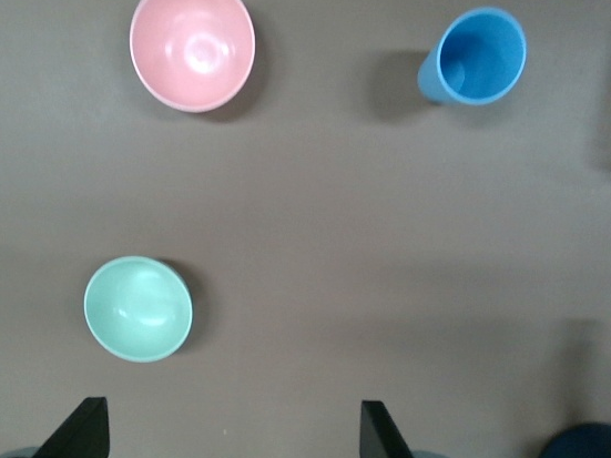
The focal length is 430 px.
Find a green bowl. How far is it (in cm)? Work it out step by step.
Position in the image: (136, 308)
Edges: (83, 309), (192, 309)
Span in the image = 192 - 83 = 109 px
Real span ~ 13.4 cm
Distance = focal length * real span / span in the image = 430 * 13.4 / 109 = 52.9 cm
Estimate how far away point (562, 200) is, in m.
0.53
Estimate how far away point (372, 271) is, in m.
0.56
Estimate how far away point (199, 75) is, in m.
0.51
